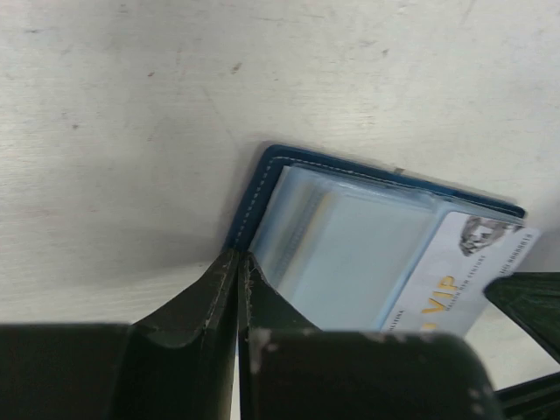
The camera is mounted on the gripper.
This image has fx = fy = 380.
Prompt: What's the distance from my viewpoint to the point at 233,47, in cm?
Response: Approximately 11.6 centimetres.

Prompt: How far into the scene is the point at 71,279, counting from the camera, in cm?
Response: Approximately 13.4 centimetres.

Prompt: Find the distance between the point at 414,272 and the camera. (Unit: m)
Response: Approximately 0.185 metres.

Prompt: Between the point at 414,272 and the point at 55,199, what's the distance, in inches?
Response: Approximately 6.2 inches.

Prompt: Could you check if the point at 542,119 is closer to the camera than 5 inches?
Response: No.

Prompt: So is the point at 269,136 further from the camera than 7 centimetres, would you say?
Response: Yes.

